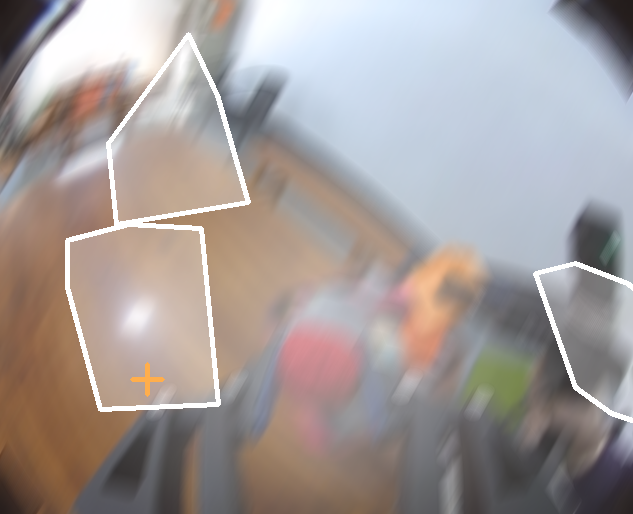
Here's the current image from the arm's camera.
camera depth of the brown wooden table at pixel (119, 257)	10.4 inches.
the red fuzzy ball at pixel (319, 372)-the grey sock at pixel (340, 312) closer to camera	The red fuzzy ball.
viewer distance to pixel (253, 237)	14.5 inches.
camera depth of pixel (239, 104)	83.8 inches.
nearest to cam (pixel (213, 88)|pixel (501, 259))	Pixel (501, 259).
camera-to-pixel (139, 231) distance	11.9 inches.
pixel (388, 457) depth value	9.1 inches.
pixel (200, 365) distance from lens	9.3 inches.
